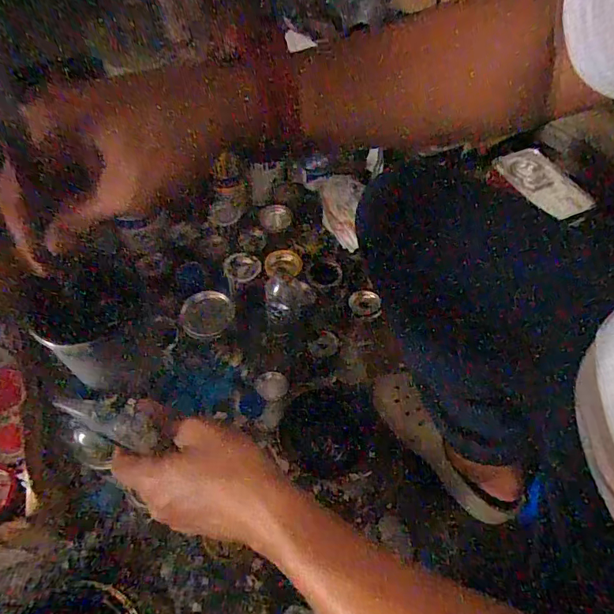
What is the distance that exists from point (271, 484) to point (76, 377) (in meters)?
0.544

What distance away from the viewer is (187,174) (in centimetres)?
85.4

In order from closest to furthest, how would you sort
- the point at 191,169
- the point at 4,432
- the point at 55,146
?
the point at 4,432 < the point at 55,146 < the point at 191,169

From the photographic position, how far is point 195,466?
1.002ft

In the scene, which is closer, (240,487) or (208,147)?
(240,487)

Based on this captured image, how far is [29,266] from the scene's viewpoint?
2.416ft

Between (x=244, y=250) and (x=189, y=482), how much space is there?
0.621 metres

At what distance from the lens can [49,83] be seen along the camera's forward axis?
2.120 feet

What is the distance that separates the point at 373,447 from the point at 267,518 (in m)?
0.484

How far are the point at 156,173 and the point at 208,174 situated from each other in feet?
0.316

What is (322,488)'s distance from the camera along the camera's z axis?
715mm

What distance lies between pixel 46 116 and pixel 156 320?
36.1 cm

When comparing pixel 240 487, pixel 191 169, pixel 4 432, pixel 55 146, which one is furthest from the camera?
pixel 191 169

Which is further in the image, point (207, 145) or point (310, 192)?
point (310, 192)

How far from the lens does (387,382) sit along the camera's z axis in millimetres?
776

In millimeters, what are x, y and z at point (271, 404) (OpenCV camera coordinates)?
(-61, 170, 772)

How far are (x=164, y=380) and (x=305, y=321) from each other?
0.873ft

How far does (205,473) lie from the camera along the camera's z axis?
0.301 meters

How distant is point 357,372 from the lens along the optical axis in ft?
2.566

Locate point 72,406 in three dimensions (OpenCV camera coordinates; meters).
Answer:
(-0.367, 0.156, 0.692)

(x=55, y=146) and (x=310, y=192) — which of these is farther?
(x=310, y=192)

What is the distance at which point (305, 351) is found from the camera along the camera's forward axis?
80.0 cm

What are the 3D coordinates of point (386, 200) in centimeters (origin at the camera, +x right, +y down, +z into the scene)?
(13.8, -18.6, 77.0)
